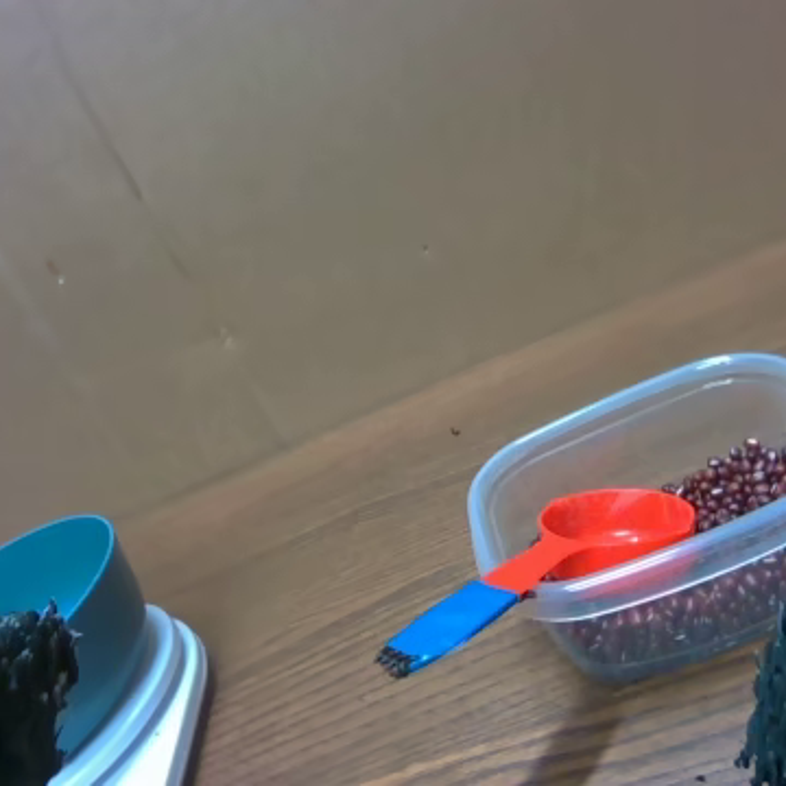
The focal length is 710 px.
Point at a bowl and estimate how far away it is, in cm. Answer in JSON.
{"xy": [642, 618], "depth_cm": 25.9}
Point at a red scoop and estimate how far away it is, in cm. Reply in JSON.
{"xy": [610, 525], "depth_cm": 31.5}
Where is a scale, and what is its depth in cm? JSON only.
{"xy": [134, 752], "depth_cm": 34.3}
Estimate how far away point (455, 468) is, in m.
0.498
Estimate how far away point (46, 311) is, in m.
0.599
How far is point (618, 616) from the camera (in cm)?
25.8
